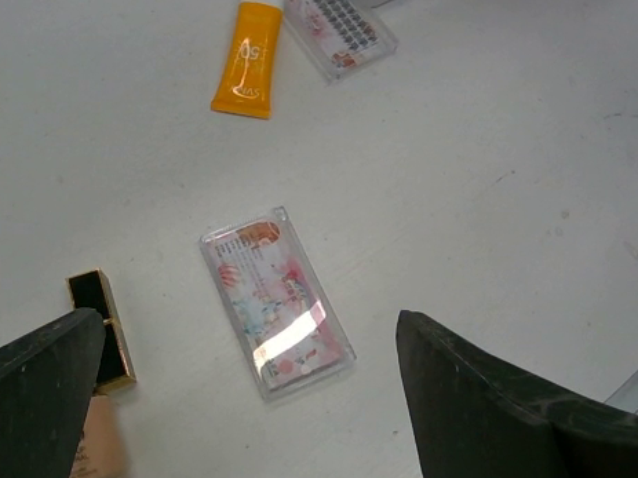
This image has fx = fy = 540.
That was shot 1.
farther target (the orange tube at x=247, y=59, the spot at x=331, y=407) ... The orange tube at x=247, y=59
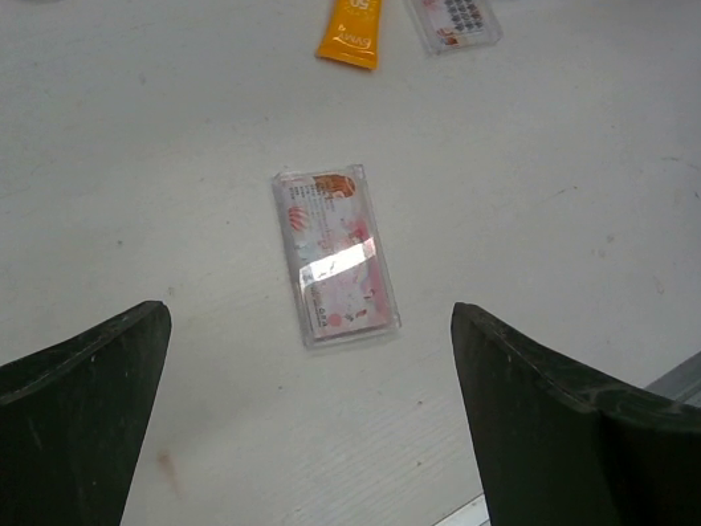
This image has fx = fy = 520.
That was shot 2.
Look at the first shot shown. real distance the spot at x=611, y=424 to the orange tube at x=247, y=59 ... 39.0 centimetres
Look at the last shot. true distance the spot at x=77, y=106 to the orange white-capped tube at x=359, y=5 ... 21.7 centimetres
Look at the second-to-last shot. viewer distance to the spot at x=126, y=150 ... 39.5 centimetres
